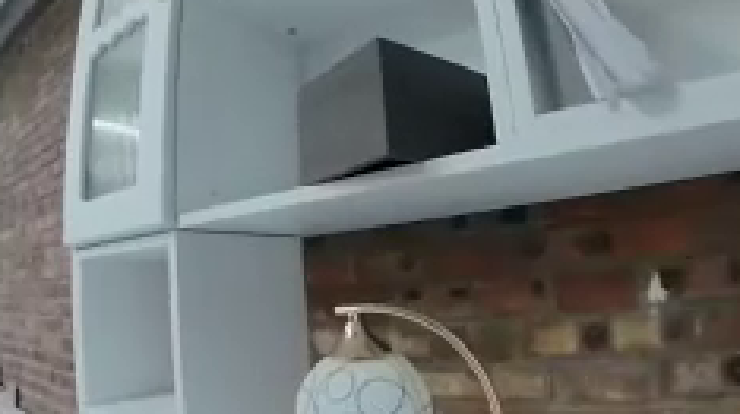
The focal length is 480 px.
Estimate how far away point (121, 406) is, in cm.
62.9
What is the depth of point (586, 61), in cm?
29.8
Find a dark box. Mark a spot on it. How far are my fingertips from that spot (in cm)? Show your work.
Where the fingertips would meet: at (353, 406), depth ≈ 10.7 cm
Dark box: at (390, 109), depth ≈ 35.7 cm
Ahead = object depth - fingertip depth = 35.7 - 10.7 = 25.0 cm
Right of the fingertips ≈ 1.3 cm
Down from the fingertips ≈ -10.8 cm
Distance = √(ahead² + right² + down²) = √(25.0² + 1.3² + (-10.8)²) = 27.3 cm
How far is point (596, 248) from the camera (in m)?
0.567
